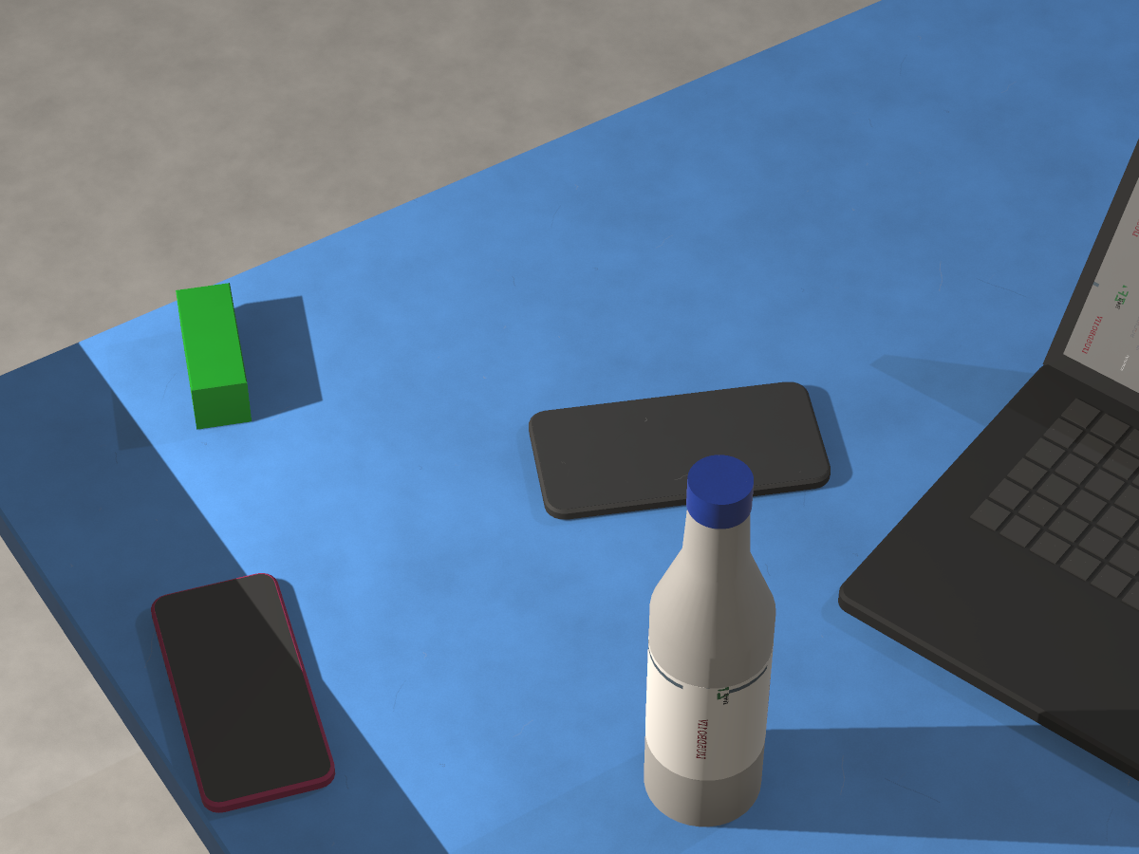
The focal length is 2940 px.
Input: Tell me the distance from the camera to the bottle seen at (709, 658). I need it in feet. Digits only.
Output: 4.5
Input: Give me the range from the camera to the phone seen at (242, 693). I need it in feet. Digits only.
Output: 5.0
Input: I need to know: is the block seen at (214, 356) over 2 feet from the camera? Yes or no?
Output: yes
